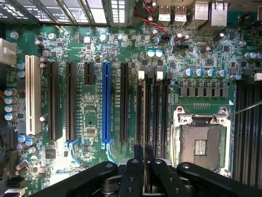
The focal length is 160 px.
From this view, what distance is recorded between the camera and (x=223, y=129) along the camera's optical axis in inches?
7.88

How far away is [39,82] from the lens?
0.598ft

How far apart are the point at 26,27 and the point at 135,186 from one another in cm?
20.3

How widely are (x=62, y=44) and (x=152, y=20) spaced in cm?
10.6

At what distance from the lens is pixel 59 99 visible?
0.189 metres

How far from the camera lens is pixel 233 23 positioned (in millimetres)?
192

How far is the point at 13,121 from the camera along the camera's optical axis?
0.186 m

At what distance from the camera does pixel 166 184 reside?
7.9 cm

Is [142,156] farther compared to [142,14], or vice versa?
[142,14]

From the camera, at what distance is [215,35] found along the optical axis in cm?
19.4

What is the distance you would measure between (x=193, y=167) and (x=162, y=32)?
0.153 m

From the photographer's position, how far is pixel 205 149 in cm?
19.9

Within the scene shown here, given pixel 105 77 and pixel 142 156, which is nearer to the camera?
pixel 142 156

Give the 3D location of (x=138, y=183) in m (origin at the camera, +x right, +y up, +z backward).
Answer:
(0.004, -0.042, -0.081)

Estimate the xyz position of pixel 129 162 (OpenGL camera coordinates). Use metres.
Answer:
(0.000, -0.042, -0.109)

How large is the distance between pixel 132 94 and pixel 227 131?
0.420 feet

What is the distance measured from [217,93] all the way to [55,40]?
0.657 ft

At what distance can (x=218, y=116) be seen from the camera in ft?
0.640

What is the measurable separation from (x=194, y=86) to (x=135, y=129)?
89 mm

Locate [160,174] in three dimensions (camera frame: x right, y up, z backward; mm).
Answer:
(17, -42, -90)

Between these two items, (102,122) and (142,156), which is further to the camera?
(102,122)
